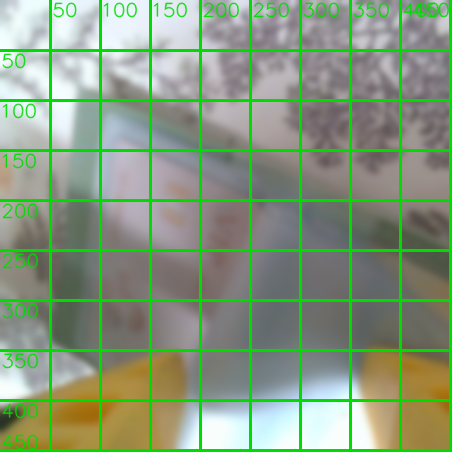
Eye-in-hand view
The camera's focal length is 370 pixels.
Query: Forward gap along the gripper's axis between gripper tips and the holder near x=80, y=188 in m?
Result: About 0.051 metres
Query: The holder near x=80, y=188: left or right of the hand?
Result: Left
